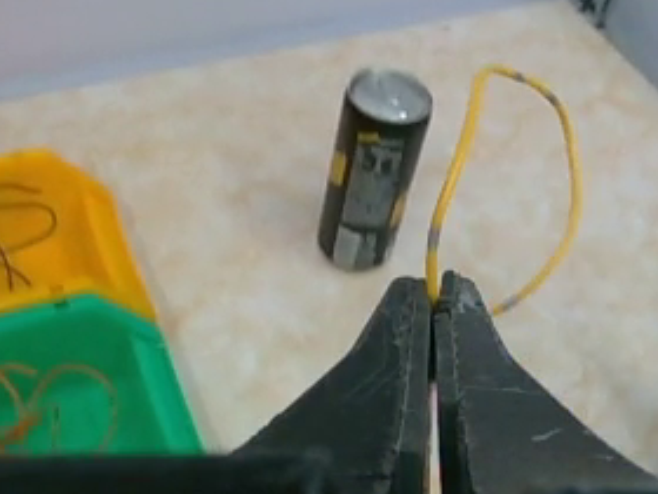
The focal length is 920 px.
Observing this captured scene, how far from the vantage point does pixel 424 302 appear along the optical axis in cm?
12.9

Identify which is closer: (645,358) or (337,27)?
(645,358)

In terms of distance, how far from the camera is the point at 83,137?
0.725m

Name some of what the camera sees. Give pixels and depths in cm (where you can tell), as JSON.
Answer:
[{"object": "thin yellow-orange cable", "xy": [572, 147]}, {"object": "dark can", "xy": [372, 170], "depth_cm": 59.2}]

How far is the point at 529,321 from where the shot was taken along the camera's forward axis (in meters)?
0.665

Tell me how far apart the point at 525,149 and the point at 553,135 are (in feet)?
0.145

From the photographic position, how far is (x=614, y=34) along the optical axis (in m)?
0.991

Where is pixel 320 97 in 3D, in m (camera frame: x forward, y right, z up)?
(0.795, -0.006, 0.130)

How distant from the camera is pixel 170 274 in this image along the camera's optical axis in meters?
0.651

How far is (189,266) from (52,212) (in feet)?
0.335

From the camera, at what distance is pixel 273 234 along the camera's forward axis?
2.256 ft

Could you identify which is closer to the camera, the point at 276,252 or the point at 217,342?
the point at 217,342

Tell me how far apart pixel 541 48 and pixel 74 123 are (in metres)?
0.451

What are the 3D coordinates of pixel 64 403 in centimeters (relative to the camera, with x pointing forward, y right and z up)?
(56.9, -15.4, -9.1)

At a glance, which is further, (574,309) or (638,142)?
(638,142)

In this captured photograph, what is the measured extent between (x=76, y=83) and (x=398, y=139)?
0.319 metres

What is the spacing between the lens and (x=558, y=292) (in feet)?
2.257

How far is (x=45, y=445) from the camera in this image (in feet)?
1.818
